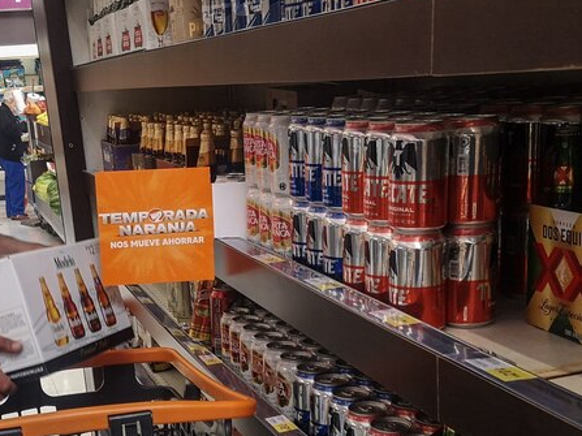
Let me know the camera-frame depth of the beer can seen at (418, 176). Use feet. ~4.6ft
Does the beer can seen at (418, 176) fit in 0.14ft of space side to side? No
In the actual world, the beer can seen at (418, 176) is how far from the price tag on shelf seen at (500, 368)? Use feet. ~0.9ft
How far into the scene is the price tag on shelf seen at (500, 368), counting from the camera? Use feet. ~4.0ft
